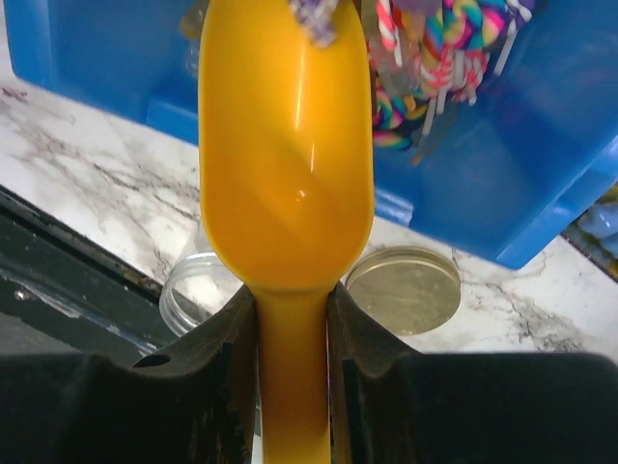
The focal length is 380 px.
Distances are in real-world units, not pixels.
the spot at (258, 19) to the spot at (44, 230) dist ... 10.6 inches.
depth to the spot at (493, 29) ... 4.9 inches.
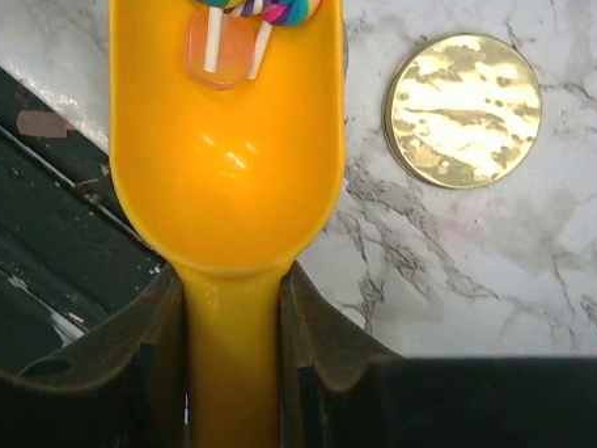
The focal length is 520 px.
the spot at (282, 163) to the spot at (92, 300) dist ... 8.0 inches.
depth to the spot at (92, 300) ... 11.6 inches.
